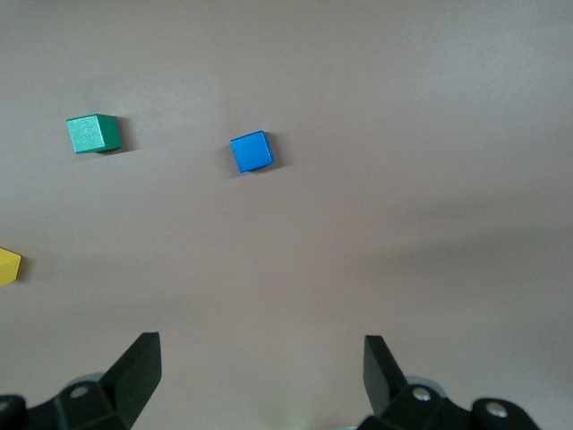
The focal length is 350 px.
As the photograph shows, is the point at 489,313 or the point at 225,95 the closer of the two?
the point at 225,95

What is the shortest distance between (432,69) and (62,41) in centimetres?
56.3

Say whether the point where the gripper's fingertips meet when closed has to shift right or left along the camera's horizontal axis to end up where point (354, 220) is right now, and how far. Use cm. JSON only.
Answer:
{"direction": "right", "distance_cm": 11.8}

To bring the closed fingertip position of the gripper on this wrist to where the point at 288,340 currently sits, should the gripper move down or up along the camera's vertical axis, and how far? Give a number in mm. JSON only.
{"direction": "down", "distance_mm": 159}

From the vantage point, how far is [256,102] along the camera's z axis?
0.53 m

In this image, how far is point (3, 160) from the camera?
0.56m

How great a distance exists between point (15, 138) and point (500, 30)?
2.516 feet

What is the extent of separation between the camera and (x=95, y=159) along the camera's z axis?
55.8 cm

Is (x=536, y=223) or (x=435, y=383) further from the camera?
(x=435, y=383)

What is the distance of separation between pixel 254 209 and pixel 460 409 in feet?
1.56

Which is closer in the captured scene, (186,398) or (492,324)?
(492,324)

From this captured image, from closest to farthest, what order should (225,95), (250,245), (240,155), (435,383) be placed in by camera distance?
(240,155) < (225,95) < (250,245) < (435,383)

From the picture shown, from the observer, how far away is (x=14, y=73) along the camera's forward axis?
0.54 meters

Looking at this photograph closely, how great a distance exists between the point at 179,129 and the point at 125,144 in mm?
92

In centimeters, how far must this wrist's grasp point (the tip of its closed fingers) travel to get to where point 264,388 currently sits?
53.3

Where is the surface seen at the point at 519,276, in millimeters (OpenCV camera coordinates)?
(384, 100, 570)

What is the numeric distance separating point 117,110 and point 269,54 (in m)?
0.25

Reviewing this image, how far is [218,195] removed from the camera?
0.56 metres

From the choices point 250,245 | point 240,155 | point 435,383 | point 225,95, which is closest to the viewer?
point 240,155

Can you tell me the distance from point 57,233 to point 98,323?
6.87 inches

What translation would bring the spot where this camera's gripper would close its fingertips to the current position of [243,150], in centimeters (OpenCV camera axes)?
(-5.3, -15.5, 33.2)

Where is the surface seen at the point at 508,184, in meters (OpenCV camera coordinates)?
(0.346, -0.050, 0.542)

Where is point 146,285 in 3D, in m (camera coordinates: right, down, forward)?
(-0.247, 0.119, 0.598)

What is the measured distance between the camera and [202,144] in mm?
547

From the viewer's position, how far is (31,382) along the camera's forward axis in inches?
25.43

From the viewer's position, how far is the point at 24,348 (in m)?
0.63

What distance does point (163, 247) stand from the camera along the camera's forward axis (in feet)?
1.91
